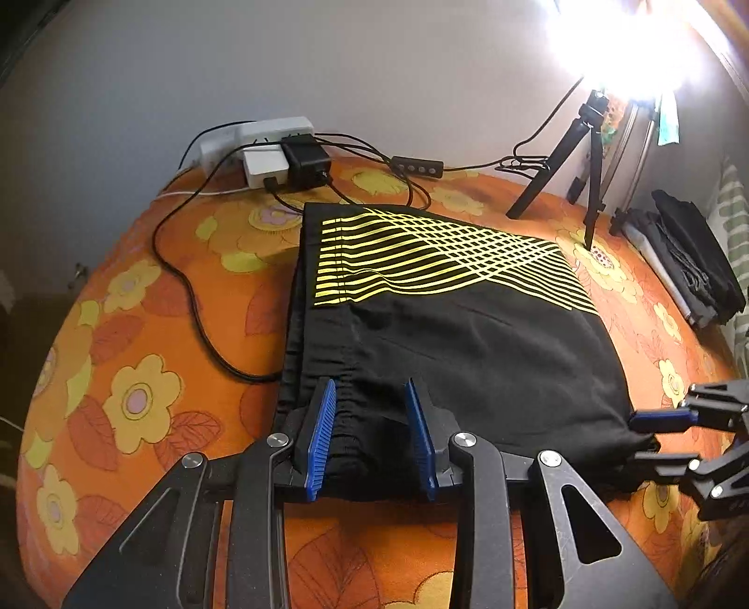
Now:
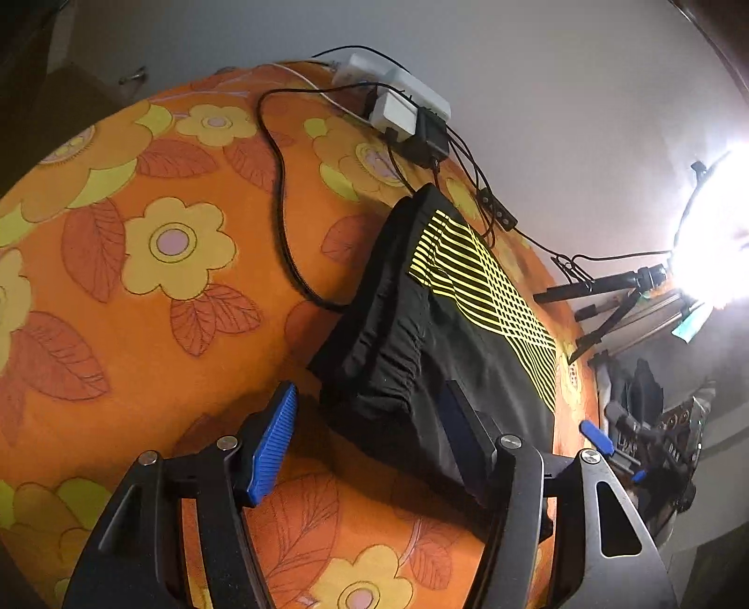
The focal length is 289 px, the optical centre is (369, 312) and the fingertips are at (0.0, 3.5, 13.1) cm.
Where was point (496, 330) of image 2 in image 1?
[470, 282]
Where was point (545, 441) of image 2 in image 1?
[602, 351]
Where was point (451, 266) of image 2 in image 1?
[373, 258]
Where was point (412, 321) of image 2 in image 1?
[329, 360]
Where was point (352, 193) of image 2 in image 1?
[258, 262]
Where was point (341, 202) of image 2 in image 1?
[249, 278]
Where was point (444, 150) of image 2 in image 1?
[323, 158]
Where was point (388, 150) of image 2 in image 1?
[276, 197]
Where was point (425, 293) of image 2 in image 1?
[344, 310]
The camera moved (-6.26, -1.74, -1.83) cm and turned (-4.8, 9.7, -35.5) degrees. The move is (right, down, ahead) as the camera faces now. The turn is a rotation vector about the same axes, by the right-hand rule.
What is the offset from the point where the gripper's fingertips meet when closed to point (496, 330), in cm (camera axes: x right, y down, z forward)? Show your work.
In image 1: (470, 282)
Lens distortion: too large to triangulate
Depth by eye ≈ 22.3 cm
Right of the camera ≈ 10.5 cm
Down from the camera ≈ 1.6 cm
Offset = (right, down, depth) - fingertips = (10.5, 1.6, 22.3) - (0.0, 3.5, 13.1) = (10.5, -1.9, 9.2) cm
Between the fingers? no
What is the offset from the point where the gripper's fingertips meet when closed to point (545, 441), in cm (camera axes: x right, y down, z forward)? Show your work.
In image 1: (602, 351)
Lens distortion: too large to triangulate
Depth by eye ≈ 21.5 cm
Right of the camera ≈ 16.6 cm
Down from the camera ≈ 12.1 cm
Offset = (right, down, depth) - fingertips = (16.6, 12.1, 21.5) - (0.0, 3.5, 13.1) = (16.6, 8.6, 8.4) cm
Between the fingers? no
